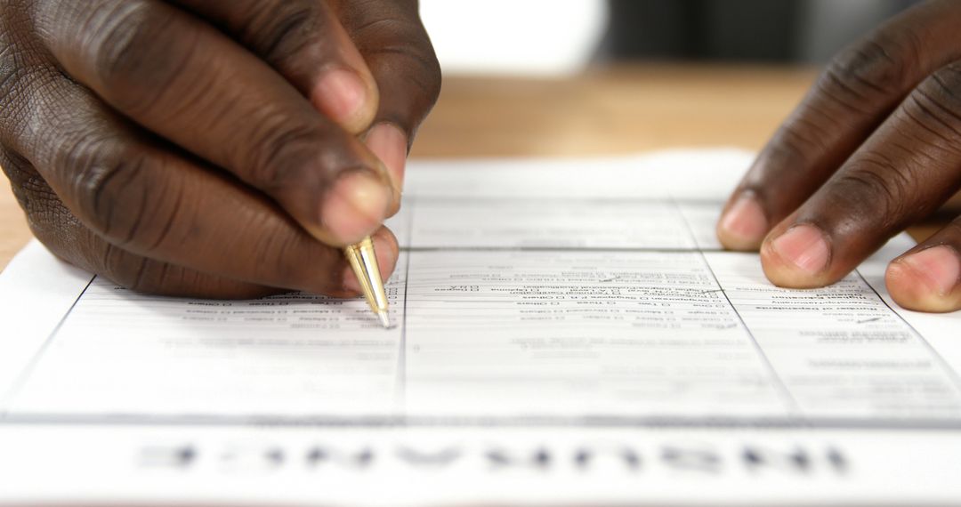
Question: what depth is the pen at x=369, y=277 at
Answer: It's about 31.4 centimetres away.

